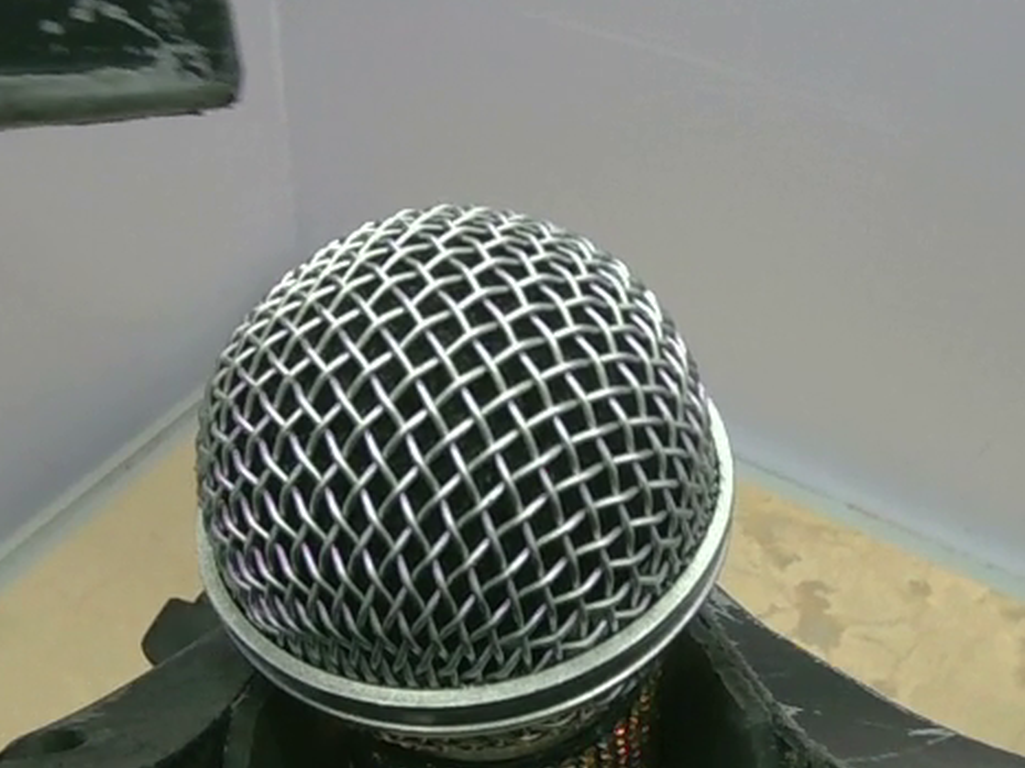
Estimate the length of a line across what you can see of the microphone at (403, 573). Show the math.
Physical span ≈ 4.6 cm
Edges: (200, 544), (690, 616)
Span in pixels = √((690 - 200)² + (616 - 544)²) = 495 px
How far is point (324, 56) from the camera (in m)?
0.64
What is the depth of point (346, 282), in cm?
8.2
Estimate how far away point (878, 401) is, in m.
0.57
